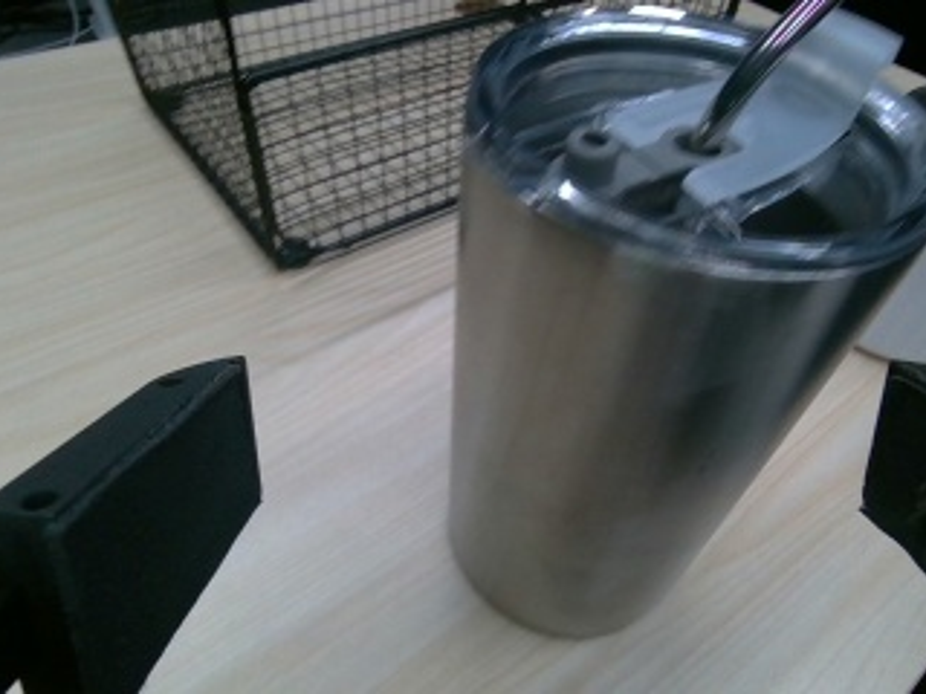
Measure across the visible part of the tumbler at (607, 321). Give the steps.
True span ~ 7.9 cm
Opposite edges: (455, 316), (859, 330)
Span in pixels = sqrt((859 - 455)**2 + (330 - 316)**2) = 404 px
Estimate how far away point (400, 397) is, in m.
0.271
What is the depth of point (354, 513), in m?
0.235
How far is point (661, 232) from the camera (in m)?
0.094
